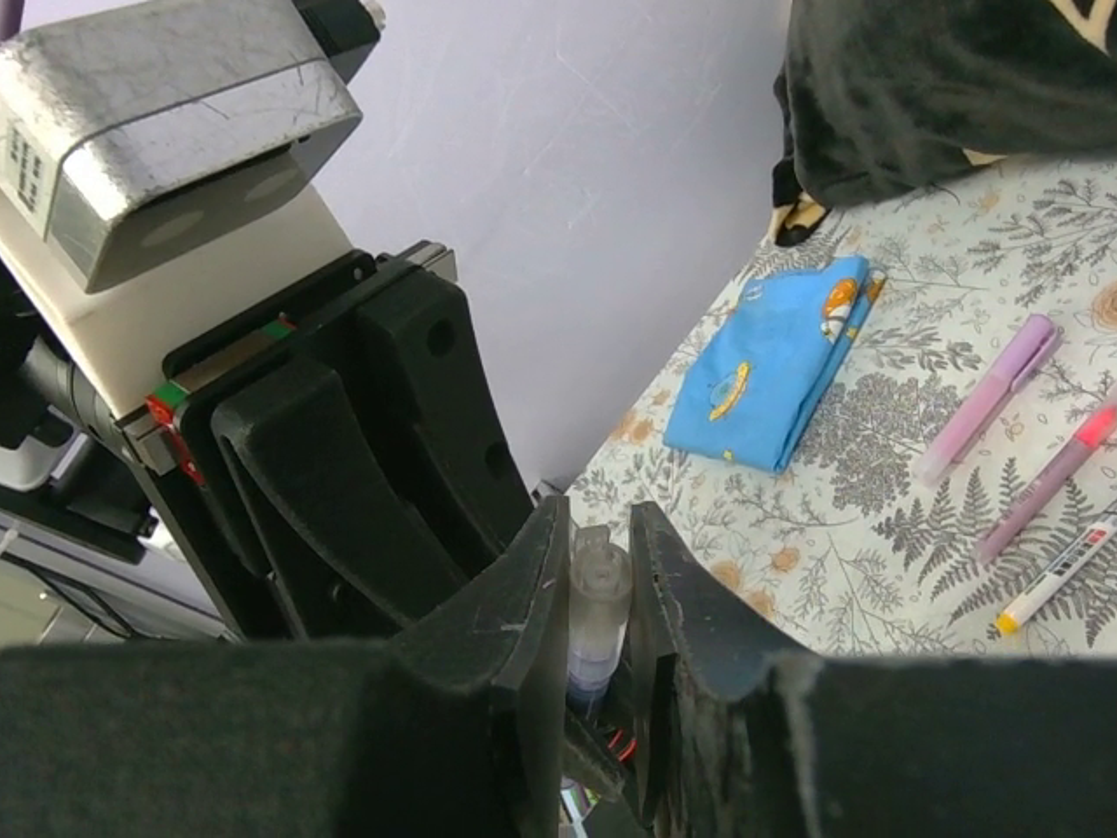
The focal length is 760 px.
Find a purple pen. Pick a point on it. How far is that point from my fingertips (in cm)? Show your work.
Where the fingertips would meet: pixel (601, 520), depth ~ 14.9 cm
Purple pen: pixel (1032, 344), depth ~ 43.1 cm
Forward = object depth - fingertip depth = 43.1 - 14.9 = 28.2 cm
Right of the fingertips ~ 24.6 cm
Down from the fingertips ~ -6.6 cm
Total distance = sqrt(forward**2 + right**2 + down**2) = sqrt(28.2**2 + 24.6**2 + (-6.6)**2) = 38.0 cm
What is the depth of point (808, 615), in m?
0.46
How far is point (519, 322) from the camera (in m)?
0.74
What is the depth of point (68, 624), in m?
0.65
